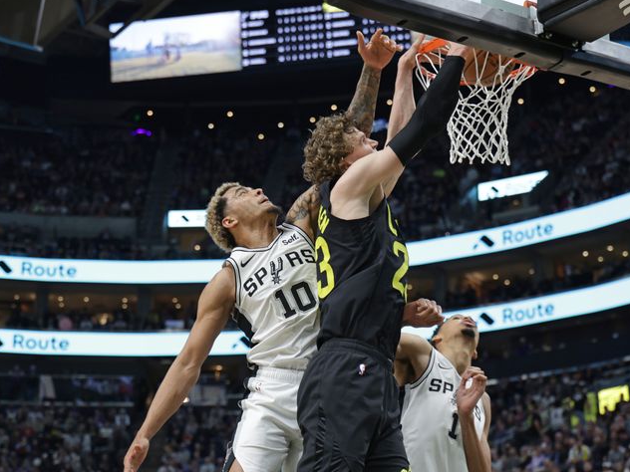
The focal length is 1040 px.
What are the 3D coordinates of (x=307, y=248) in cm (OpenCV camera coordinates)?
(-3, 6, 464)

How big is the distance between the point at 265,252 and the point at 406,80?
1000 millimetres

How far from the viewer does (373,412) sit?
381 cm

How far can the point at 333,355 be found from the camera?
3.92m

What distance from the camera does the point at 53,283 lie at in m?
29.7

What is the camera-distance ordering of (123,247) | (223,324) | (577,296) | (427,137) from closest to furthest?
1. (427,137)
2. (223,324)
3. (577,296)
4. (123,247)

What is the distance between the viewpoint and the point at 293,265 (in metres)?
4.58

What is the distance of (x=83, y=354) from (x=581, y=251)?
46.5 ft

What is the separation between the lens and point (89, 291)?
31.9 m

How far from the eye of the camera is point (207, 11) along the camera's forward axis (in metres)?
31.9

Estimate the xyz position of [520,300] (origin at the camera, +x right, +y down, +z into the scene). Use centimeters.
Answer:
(530, 166, 2674)

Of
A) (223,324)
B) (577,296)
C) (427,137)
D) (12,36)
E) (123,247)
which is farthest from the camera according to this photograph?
(123,247)

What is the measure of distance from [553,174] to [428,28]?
25.9m

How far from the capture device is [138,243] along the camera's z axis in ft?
105

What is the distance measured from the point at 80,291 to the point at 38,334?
11.1 feet

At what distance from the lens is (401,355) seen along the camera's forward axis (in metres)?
5.45

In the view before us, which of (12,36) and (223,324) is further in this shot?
(12,36)

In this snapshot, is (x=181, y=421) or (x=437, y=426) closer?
(x=437, y=426)

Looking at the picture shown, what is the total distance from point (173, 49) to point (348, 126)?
1111 inches

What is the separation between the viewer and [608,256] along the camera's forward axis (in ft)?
96.0

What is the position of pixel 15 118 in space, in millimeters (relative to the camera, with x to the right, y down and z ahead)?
(-9895, -3872, 34799)

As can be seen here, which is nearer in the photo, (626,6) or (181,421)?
(626,6)

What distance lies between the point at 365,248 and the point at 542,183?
25.7 meters
